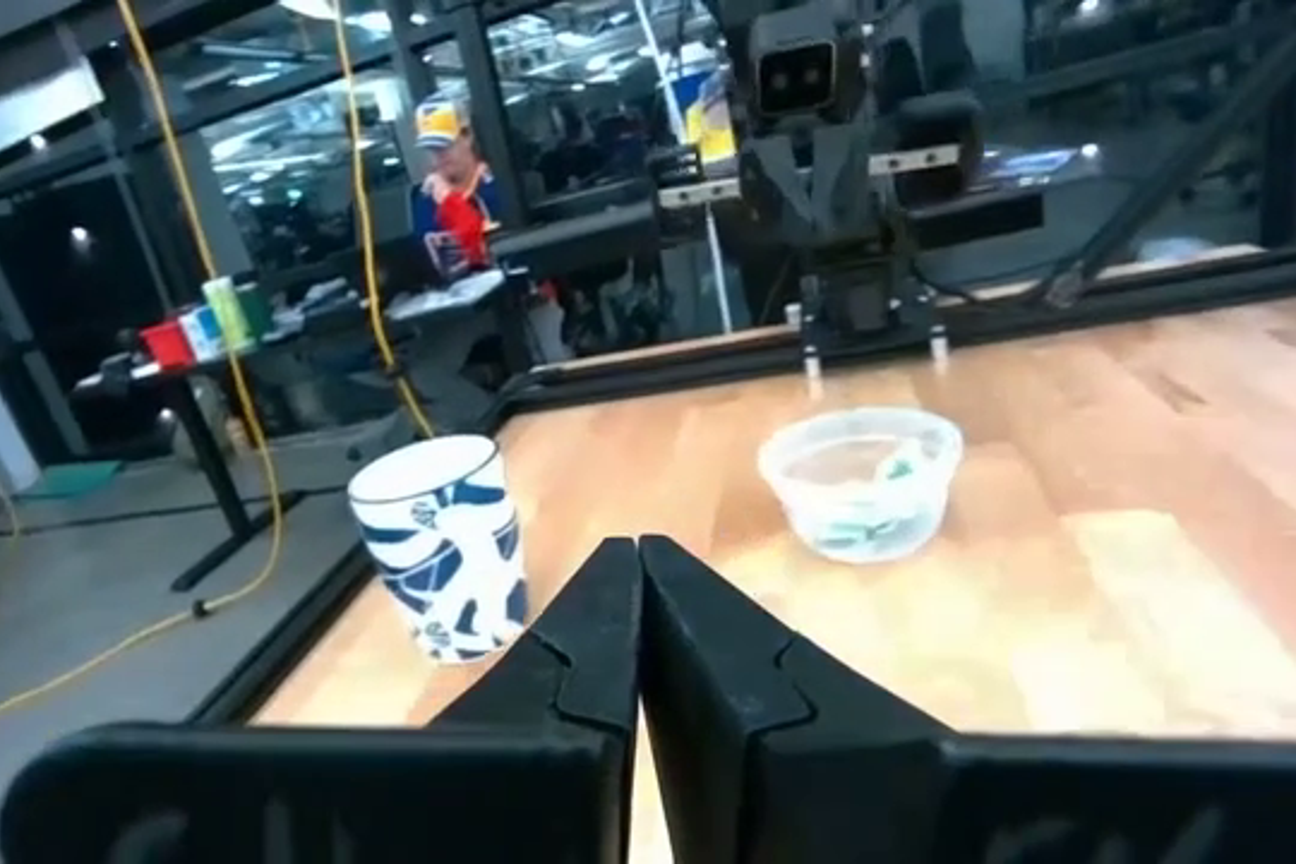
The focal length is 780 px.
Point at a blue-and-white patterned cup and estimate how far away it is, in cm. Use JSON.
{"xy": [433, 507], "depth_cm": 38.8}
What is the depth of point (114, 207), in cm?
387.6
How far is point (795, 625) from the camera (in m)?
0.387
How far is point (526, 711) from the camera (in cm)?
6.0
